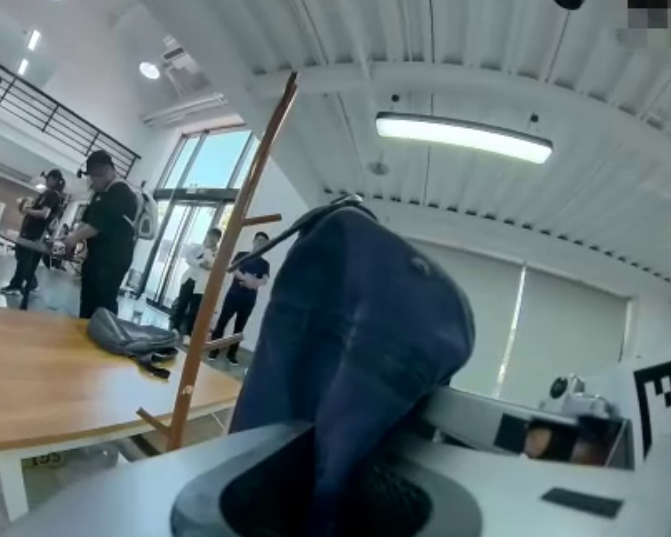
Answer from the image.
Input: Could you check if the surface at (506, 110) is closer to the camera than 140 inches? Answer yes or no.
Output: Yes.
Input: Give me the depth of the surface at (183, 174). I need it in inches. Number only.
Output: 201.8
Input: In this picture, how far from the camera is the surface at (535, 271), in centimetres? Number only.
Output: 285.6
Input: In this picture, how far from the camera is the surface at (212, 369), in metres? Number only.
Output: 1.120
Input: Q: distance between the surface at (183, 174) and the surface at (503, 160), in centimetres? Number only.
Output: 599.9
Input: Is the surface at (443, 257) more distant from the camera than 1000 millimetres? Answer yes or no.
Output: Yes.
